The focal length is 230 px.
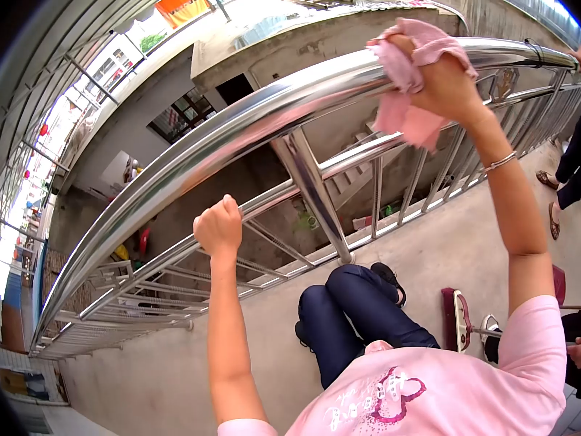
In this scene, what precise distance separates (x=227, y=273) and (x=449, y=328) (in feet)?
3.074

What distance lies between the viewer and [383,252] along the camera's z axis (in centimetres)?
99.5

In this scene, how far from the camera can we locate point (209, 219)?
37.1 centimetres

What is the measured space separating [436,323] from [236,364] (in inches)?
36.59

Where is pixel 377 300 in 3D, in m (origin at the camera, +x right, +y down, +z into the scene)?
(0.230, 0.219, 0.534)

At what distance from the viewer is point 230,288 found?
34.2cm

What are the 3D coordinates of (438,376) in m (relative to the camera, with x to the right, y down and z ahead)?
(0.183, 0.198, 0.181)

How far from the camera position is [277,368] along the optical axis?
0.911m

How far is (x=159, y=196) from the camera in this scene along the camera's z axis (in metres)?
0.257

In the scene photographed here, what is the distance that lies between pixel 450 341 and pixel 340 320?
59.0 cm

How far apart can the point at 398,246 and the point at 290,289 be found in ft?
1.837

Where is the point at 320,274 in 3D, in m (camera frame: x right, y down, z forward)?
(0.139, 0.262, 1.018)

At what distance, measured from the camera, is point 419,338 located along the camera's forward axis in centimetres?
45.9

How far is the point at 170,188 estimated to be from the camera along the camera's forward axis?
0.256 m

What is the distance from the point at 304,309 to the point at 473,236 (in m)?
0.930

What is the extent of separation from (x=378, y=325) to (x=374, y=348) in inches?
2.88

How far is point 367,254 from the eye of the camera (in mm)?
1014

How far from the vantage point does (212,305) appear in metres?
0.328

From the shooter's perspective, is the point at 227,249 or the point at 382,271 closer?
the point at 227,249
